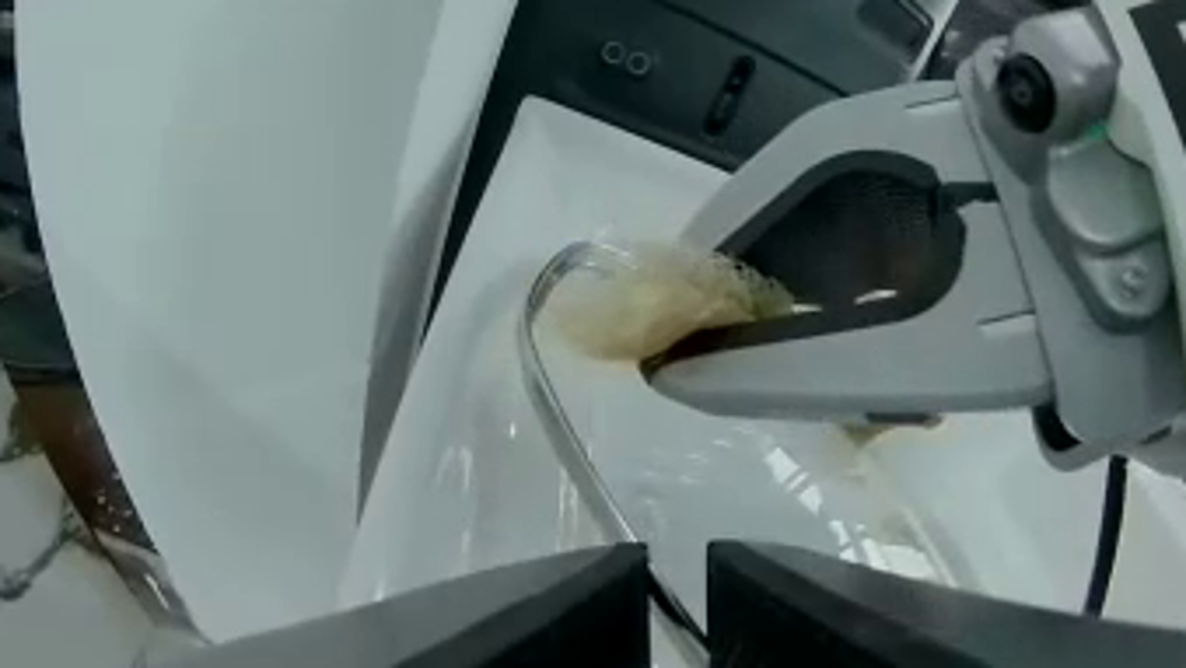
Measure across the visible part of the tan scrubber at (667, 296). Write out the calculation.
Real size ≈ 2.4 cm
Edges: (651, 247), (680, 337)
Apparent size = √((680 − 651)² + (337 − 247)²) = 95 px
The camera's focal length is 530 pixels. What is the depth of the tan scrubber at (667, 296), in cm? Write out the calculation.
Distance from the camera = focal length × real size ÷ apparent size = 530 × 2.4 ÷ 95 = 13.4 cm
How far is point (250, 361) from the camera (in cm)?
24.3
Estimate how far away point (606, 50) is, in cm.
46.9
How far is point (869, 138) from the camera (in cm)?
13.8
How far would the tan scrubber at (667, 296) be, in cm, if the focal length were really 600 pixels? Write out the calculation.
Distance from the camera = focal length × real size ÷ apparent size = 600 × 2.4 ÷ 95 = 15.2 cm
